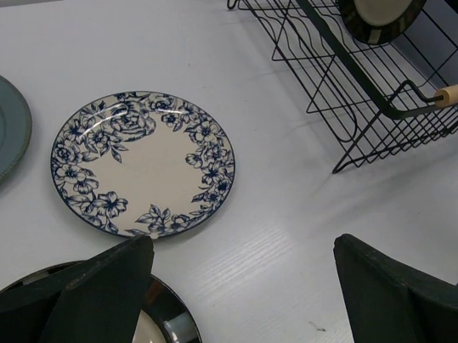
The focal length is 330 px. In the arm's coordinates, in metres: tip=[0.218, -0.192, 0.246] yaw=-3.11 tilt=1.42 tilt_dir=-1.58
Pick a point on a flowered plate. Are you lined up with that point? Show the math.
Flowered plate: at (144, 162)
Where the gripper would land, going straight down: (198, 324)
Error right in the picture: about -0.082 m
Error up in the picture: about 0.196 m
Picture right, in the arm's axes = (cos(yaw), sin(yaw)) = (cos(-3.11), sin(-3.11)) = (-1.000, -0.032)
Picture up, in the arm's axes = (-sin(yaw), cos(yaw)) = (0.032, -1.000)
Move = error right * picture right + error up * picture up = -0.082 * (-1.000, -0.032) + 0.196 * (0.032, -1.000) = (0.088, -0.193) m
New position = tip + move = (0.218, -0.192) + (0.088, -0.193) = (0.306, -0.385) m
Distance to move = sqrt(0.088^2 + (-0.193)^2) = 0.212 m
Lined up (within 0.02 m)? 0.212 >= 0.02, so no
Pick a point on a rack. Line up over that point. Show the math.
Rack: at (370, 92)
Where the gripper would land, going straight down: (198, 324)
Error right in the picture: about 0.164 m
Error up in the picture: about 0.236 m
Picture right, in the arm's axes = (cos(yaw), sin(yaw)) = (cos(-3.11), sin(-3.11)) = (-1.000, -0.032)
Picture up, in the arm's axes = (-sin(yaw), cos(yaw)) = (0.032, -1.000)
Move = error right * picture right + error up * picture up = 0.164 * (-1.000, -0.032) + 0.236 * (0.032, -1.000) = (-0.156, -0.241) m
New position = tip + move = (0.218, -0.192) + (-0.156, -0.241) = (0.062, -0.433) m
Distance to move = sqrt((-0.156)^2 + (-0.241)^2) = 0.287 m
Already lined up (within 0.02 m)? 0.287 >= 0.02, so no
